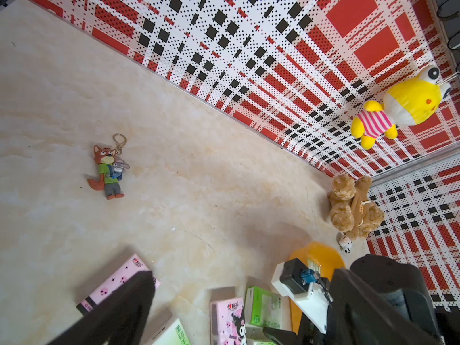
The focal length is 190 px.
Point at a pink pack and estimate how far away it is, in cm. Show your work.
Location: (228, 333)
Edges: (210, 322), (244, 321)
Span in pixels = sqrt((244 - 210)^2 + (322 - 321)^2) = 34 px
True span: about 5.6 cm
Distance = focal length * true span / span in pixels = 190 * 5.6 / 34 = 31.3 cm
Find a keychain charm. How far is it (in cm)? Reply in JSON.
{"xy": [111, 166], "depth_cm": 29.3}
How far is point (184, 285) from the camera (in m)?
0.306
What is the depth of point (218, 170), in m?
0.448
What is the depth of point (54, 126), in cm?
28.3
